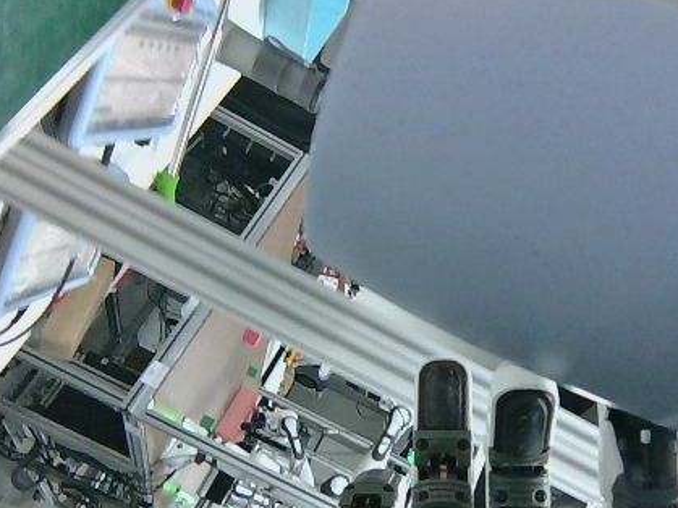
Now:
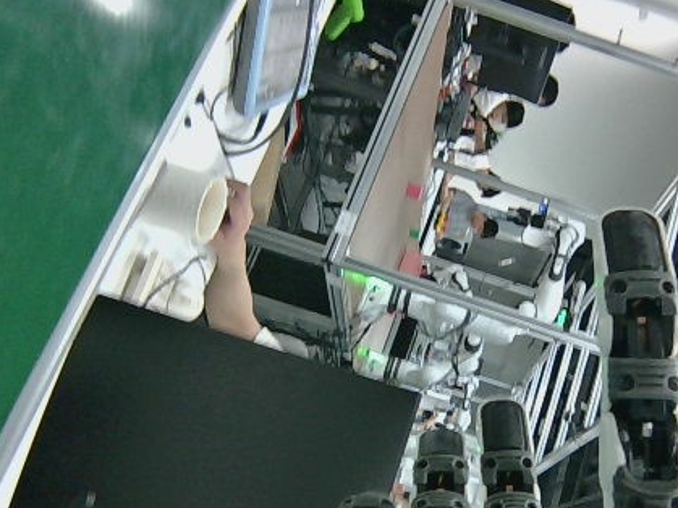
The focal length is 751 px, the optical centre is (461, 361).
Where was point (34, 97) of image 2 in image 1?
out of view
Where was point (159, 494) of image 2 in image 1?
out of view
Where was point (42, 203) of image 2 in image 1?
out of view
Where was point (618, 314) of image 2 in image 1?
moved
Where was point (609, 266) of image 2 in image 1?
moved
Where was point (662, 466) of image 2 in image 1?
on the gripper
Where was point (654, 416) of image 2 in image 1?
moved
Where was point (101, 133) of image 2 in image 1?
out of view
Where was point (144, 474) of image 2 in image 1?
out of view
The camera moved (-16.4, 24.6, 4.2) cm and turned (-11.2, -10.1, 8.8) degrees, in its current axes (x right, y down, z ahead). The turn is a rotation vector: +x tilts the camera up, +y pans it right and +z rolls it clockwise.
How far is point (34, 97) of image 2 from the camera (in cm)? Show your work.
Match in image 1: out of view, so can't triangulate
Estimated depth ≈ 23.7 cm
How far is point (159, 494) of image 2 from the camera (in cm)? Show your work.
Match in image 1: out of view, so can't triangulate
Estimated depth ≈ 62.4 cm
